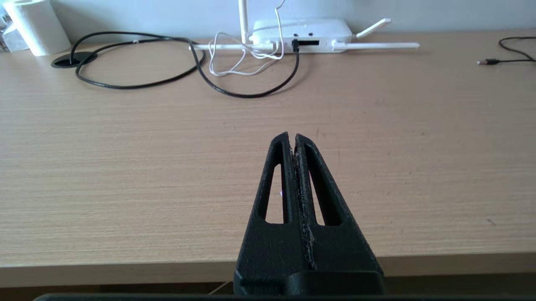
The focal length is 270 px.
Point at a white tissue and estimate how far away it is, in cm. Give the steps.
Pixel: (32, 15)
Opposite edges: (20, 33), (55, 16)
Size in the image = √((55 - 20)² + (33 - 16)²) = 39 px
Real size ≈ 7.7 cm
Depth = focal length × real size / size in the image = 270 × 7.7 / 39 = 53.3 cm
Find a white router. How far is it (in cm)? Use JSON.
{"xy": [323, 34], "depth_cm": 52.7}
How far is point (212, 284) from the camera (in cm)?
25.9
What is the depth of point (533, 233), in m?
0.248
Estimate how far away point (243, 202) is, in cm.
27.7
